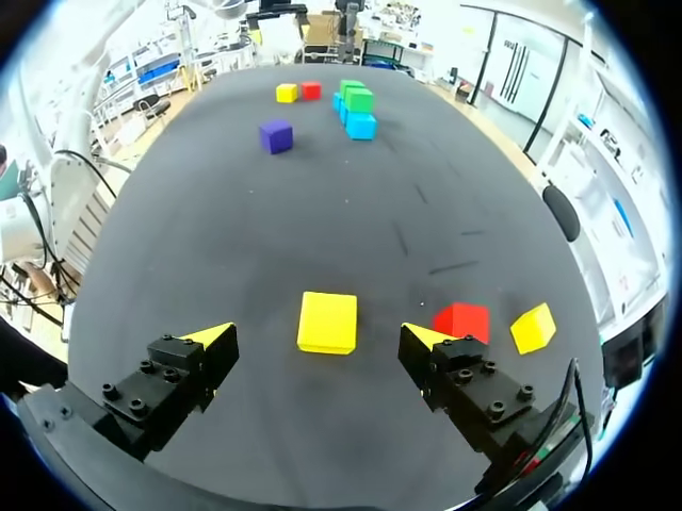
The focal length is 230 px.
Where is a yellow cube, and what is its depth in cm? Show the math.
Location: (327, 323)
Edge pixels: (299, 321), (356, 326)
Span in pixels = √((356 − 299)² + (326 − 321)²) = 57 px
True span ≈ 3.0 cm
Distance from the camera = focal length × true span ÷ span in pixels = 230 × 3.0 ÷ 57 = 12.1 cm
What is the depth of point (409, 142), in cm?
28.4
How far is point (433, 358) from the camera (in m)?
0.070
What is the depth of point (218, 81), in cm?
47.8
